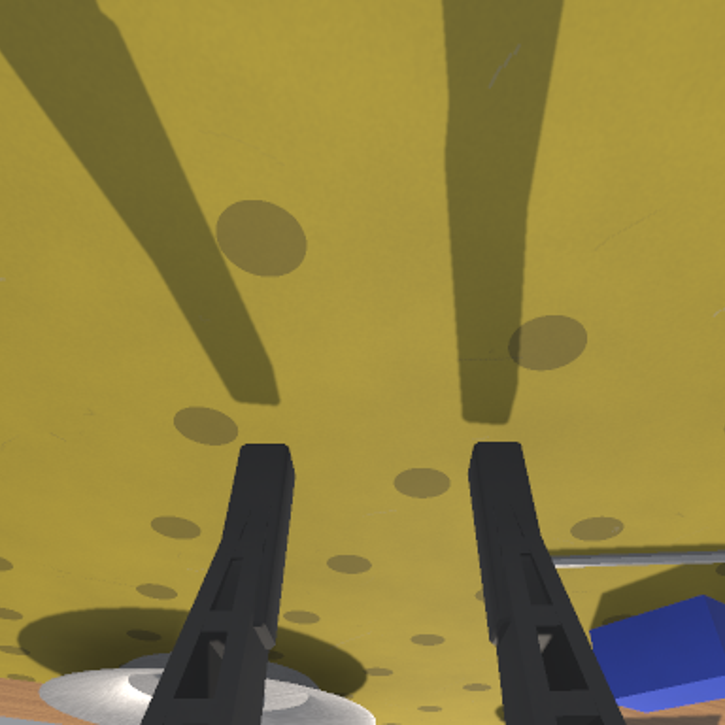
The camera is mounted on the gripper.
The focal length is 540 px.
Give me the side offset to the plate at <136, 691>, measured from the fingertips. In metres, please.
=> left by 0.124 metres
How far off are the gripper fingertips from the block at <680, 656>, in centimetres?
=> ~13.0 centimetres
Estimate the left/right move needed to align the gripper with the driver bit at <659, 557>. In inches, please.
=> right by 3.0 inches
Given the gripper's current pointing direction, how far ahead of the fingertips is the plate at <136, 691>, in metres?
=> ~0.006 metres
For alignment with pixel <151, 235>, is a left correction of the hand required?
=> yes
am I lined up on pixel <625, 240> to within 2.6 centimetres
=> no
